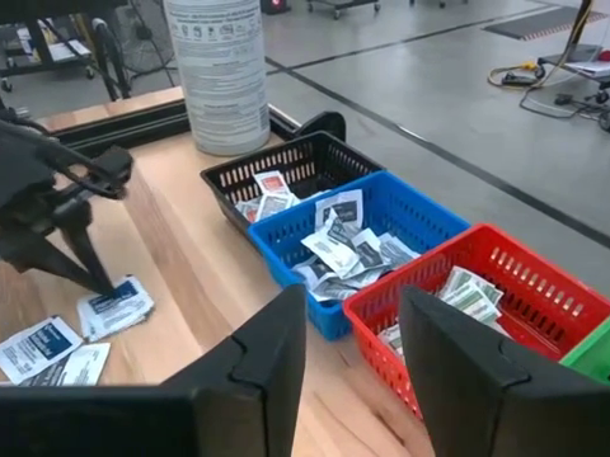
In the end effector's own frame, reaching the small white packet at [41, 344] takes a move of 0.225 m left, 0.141 m down and 0.172 m forward.
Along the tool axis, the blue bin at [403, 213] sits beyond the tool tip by 0.277 m.
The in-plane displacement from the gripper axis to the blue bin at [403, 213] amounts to 0.074 m right and 0.068 m down.
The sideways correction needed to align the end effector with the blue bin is 0.074 m right.
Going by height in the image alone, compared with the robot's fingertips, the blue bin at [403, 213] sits higher.
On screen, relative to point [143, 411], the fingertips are higher.
